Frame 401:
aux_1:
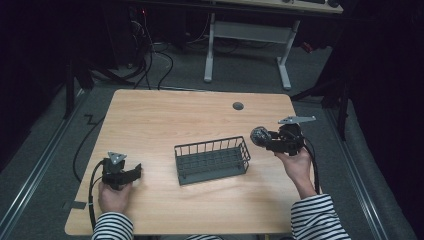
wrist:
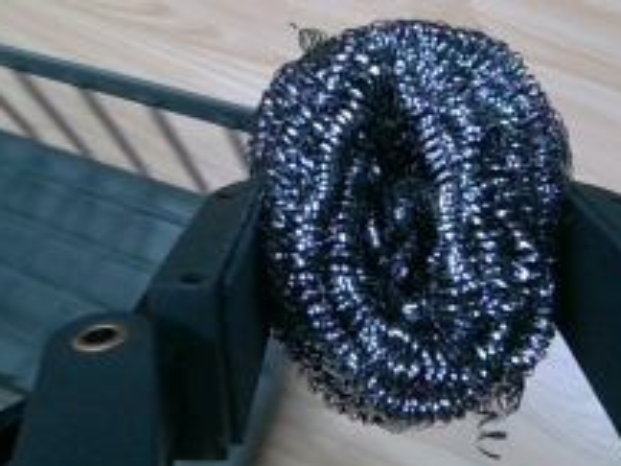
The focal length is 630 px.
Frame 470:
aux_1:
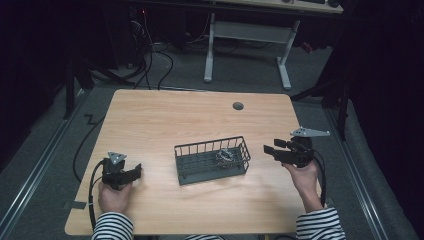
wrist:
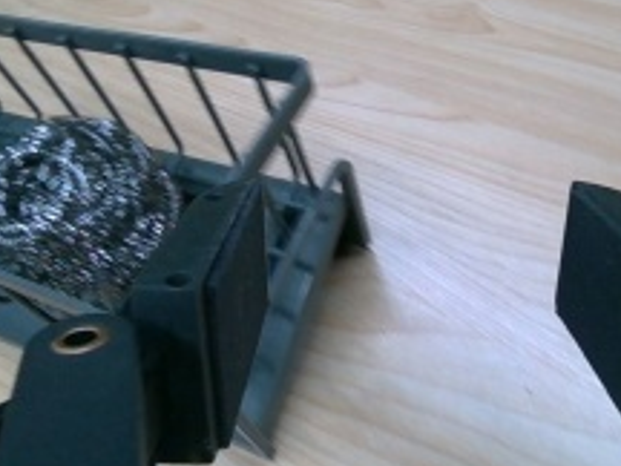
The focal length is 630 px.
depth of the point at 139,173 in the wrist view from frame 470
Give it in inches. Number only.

8.5

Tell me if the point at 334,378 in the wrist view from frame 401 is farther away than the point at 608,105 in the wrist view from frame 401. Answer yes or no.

no

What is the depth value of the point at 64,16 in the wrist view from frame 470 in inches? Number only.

16.8

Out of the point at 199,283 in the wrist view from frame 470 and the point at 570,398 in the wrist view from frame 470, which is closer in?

point at 199,283 in the wrist view from frame 470

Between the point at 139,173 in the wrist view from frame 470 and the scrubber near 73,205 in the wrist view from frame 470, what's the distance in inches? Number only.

0.9

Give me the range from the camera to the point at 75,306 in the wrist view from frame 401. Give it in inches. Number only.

9.4

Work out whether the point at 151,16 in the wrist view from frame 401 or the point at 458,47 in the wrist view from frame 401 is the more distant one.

point at 151,16 in the wrist view from frame 401

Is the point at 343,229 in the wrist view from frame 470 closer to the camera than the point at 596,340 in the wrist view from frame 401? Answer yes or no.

no

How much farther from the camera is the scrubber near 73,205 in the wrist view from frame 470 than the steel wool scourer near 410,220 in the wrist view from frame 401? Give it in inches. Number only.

4.6

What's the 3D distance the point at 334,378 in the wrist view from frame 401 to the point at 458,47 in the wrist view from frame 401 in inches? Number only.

2.1

